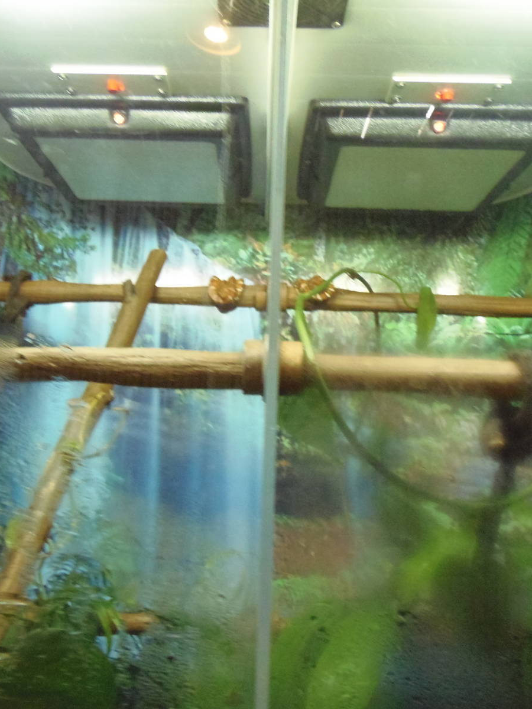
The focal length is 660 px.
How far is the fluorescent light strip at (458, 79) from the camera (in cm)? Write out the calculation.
Edges: (391, 78), (512, 80)
Physical size ≈ 14.6 cm
Size in the image = √((512 − 391)² + (80 − 78)²) = 121 px
Distance from the camera = focal length × physical size ÷ size in the image = 660 × 14.6 ÷ 121 = 79.6 cm
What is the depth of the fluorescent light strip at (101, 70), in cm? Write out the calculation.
Edges: (51, 70), (167, 72)
Physical size ≈ 14.2 cm
Size in the image = √((167 − 51)² + (72 − 70)²) = 116 px
Distance from the camera = focal length × physical size ÷ size in the image = 660 × 14.2 ÷ 116 = 80.8 cm
